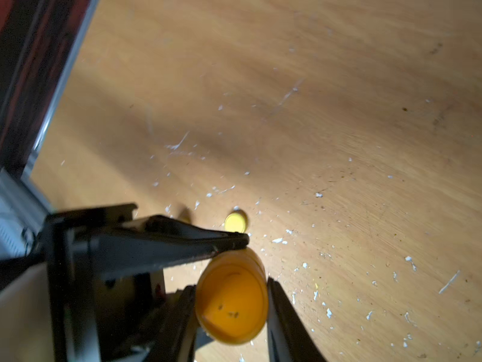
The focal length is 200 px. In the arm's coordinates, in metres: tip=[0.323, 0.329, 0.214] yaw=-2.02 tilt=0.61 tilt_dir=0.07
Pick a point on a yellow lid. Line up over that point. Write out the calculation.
Yellow lid: pixel (236, 223)
Going straight down, the gripper lands at: (226, 294)
Offset right in the image ~ -0.054 m, ignoring height (the point only appears right of the landing spot because of the viewpoint)
Offset up in the image ~ 0.003 m
Image right, in the arm's axes = (cos(yaw), sin(yaw)) = (cos(-2.02), sin(-2.02)) = (-0.434, -0.901)
Image up, in the arm's axes = (-sin(yaw), cos(yaw)) = (0.901, -0.434)
Move = offset right * image right + offset up * image up = -0.054 * (-0.434, -0.901) + 0.003 * (0.901, -0.434) = (0.026, 0.047) m
Goal = tip + move = (0.323, 0.329) + (0.026, 0.047) = (0.349, 0.376) m
Length of the move = sqrt(0.026**2 + 0.047**2) = 0.054 m
Already lined up (within 0.02 m)? 0.054 >= 0.02, so no
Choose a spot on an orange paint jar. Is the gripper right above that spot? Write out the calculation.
Orange paint jar: pixel (232, 302)
Going straight down, the gripper lands at: (226, 294)
Offset right in the image ~ 0.006 m
Offset up in the image ~ 0.003 m
Image right, in the arm's axes = (cos(yaw), sin(yaw)) = (cos(-2.02), sin(-2.02)) = (-0.434, -0.901)
Image up, in the arm's axes = (-sin(yaw), cos(yaw)) = (0.901, -0.434)
Move = offset right * image right + offset up * image up = 0.006 * (-0.434, -0.901) + 0.003 * (0.901, -0.434) = (0.000, -0.007) m
Goal = tip + move = (0.323, 0.329) + (0.000, -0.007) = (0.323, 0.322) m
Length of the move = sqrt(0.000**2 + (-0.007)**2) = 0.007 m
Lined up (within 0.02 m)? 0.007 < 0.02, so yes
